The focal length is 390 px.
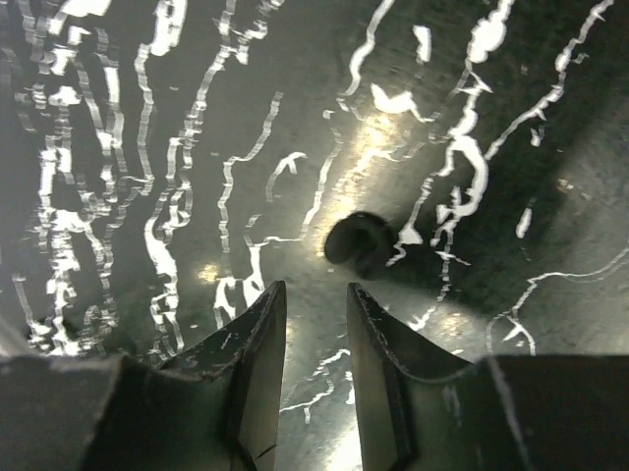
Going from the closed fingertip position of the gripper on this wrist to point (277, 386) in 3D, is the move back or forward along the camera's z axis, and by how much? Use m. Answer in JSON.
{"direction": "back", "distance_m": 0.028}

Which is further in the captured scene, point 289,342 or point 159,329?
point 159,329

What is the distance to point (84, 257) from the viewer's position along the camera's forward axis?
251 mm

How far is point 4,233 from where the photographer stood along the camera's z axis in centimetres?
28.9

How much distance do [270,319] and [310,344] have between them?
8.7cm

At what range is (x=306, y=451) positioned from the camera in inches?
8.31

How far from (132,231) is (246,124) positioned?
0.10 m

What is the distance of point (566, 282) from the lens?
0.13 m

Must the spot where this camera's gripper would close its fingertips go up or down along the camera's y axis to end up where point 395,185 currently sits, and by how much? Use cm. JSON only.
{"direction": "up", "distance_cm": 4.0}

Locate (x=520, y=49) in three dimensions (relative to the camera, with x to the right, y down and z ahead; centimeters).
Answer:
(6.2, -5.8, 11.6)

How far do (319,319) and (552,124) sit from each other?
4.71 inches

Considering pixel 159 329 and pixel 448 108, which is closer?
pixel 448 108

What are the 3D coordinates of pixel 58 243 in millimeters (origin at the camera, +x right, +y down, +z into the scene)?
(-177, 3, 260)

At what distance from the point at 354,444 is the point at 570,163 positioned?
6.28 inches

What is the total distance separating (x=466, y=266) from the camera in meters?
0.14

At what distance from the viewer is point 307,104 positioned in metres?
0.15

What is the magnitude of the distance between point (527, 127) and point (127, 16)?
0.18 metres

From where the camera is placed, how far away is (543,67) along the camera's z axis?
4.52 inches

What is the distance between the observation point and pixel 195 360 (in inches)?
2.97

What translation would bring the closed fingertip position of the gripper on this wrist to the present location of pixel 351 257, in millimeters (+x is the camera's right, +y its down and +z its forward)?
(16, -12, 14)

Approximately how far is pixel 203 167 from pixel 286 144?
0.156 ft

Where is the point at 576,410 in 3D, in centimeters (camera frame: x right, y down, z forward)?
(2.1, 1.4, 3.1)

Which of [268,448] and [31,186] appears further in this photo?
[31,186]

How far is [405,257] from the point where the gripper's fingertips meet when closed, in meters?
0.04

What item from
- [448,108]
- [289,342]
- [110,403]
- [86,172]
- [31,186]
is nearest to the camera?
[110,403]

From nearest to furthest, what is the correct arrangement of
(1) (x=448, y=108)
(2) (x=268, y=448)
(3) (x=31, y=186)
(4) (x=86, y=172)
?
(2) (x=268, y=448), (1) (x=448, y=108), (4) (x=86, y=172), (3) (x=31, y=186)

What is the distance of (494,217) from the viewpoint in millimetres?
133
